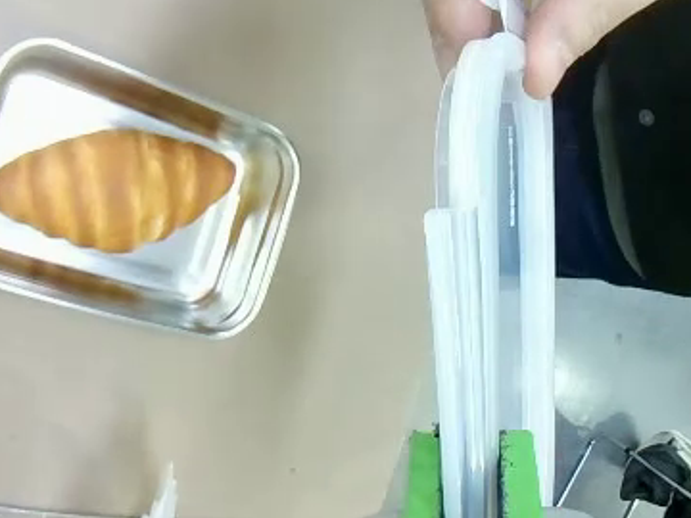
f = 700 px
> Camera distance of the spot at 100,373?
That's 406 millimetres.
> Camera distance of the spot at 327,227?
That's 462 millimetres.
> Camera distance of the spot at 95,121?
That's 380 millimetres.
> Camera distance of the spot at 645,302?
That's 1971 millimetres.
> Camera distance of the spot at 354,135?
That's 461 millimetres.
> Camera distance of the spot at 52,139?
That's 369 millimetres.
